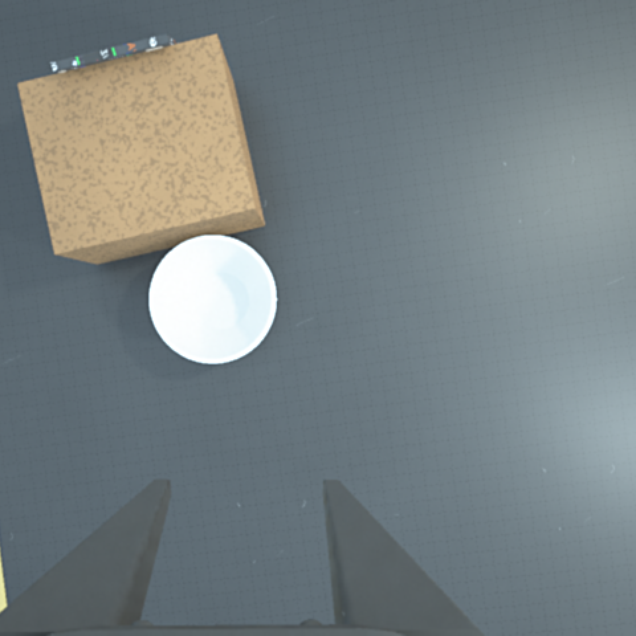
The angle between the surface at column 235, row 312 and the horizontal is 0 degrees.
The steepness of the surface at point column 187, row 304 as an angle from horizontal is 50 degrees.
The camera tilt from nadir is 0 degrees.
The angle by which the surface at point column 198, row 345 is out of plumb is 29 degrees.
